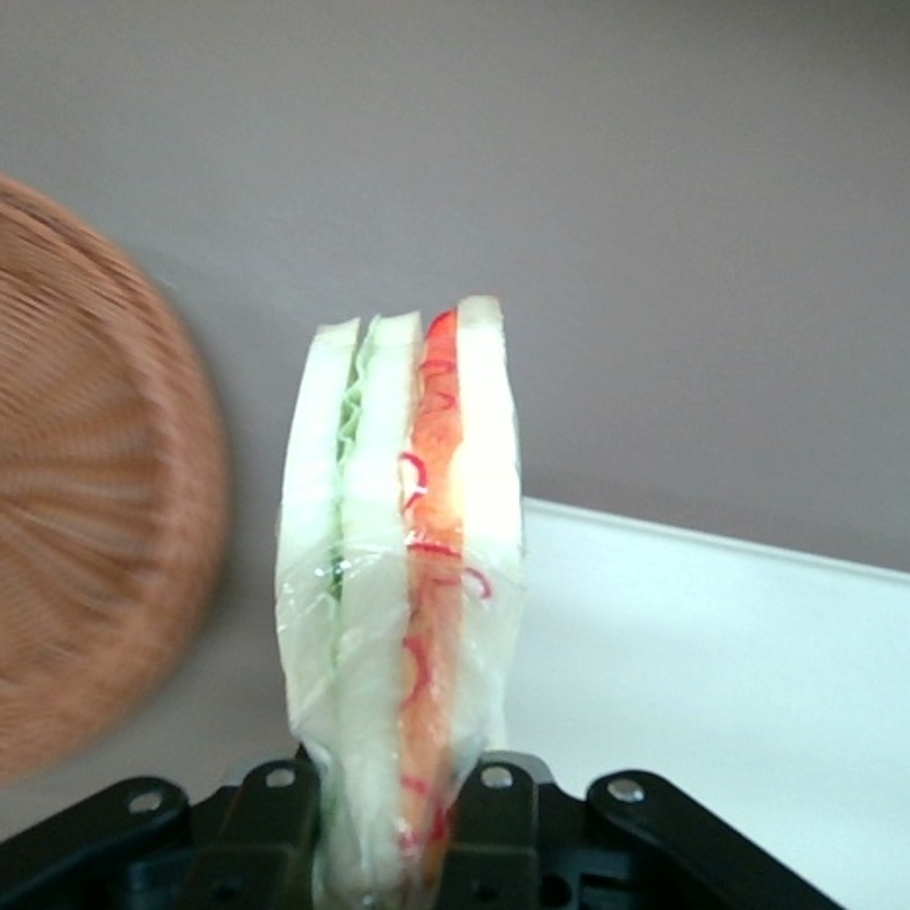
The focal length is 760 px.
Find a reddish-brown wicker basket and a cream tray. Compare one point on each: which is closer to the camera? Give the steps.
Reddish-brown wicker basket: at (0, 467), depth ≈ 38.3 cm
Cream tray: at (798, 700), depth ≈ 44.4 cm
Depths: 38.3 < 44.4
Answer: reddish-brown wicker basket
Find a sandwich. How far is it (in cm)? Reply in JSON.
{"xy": [403, 586], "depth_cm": 13.7}
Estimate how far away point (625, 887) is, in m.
0.10
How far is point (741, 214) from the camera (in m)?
0.43
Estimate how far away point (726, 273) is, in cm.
43.1
